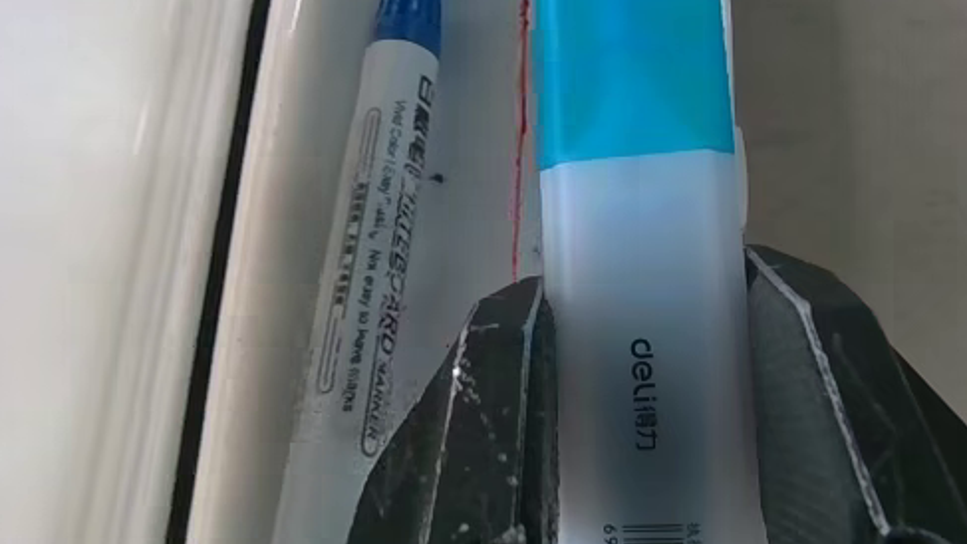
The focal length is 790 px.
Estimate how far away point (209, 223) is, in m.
0.129
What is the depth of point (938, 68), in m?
0.158
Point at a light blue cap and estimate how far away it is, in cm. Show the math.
Position in the image: (630, 34)
Edges: (536, 17), (719, 2)
Size in the image = sqrt((719 - 536)**2 + (17 - 2)**2) = 184 px
Physical size ~ 2.4 cm
Depth = focal length * physical size / size in the image = 790 * 2.4 / 184 = 10.3 cm
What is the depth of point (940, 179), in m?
0.149
